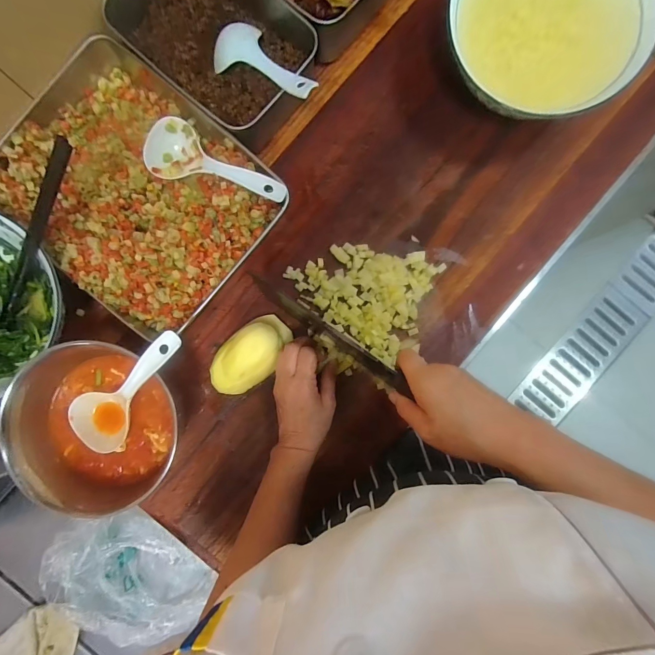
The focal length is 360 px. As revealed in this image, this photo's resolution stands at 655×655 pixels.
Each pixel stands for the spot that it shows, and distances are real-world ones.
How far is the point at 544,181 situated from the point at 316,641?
0.531 metres

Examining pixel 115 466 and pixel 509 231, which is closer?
pixel 115 466

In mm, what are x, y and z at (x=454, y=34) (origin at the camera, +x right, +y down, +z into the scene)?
(131, -301, 398)

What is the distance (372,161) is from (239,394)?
332 millimetres

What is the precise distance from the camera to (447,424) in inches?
11.27

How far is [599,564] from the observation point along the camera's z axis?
0.157 m

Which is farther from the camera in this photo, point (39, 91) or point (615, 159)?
point (615, 159)

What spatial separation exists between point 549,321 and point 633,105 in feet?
2.763

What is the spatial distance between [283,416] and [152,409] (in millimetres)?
143

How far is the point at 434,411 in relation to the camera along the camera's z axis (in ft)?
0.962

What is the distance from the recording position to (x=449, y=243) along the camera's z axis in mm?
463

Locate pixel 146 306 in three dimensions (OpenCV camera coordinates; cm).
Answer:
(-20.2, -2.2, 39.4)

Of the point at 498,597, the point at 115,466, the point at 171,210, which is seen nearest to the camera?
the point at 498,597

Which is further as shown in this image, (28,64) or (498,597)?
(28,64)

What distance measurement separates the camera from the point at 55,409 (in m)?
0.367

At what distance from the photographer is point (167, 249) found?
15.34 inches

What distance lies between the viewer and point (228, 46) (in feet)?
1.372

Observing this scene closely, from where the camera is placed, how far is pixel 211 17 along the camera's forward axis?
453mm

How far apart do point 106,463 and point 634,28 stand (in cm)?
72.1

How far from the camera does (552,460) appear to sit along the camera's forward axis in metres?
0.269

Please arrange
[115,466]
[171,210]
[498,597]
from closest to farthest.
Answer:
[498,597]
[115,466]
[171,210]

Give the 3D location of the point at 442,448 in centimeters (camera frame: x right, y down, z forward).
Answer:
(9.4, 10.0, 28.9)

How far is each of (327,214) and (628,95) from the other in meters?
0.387
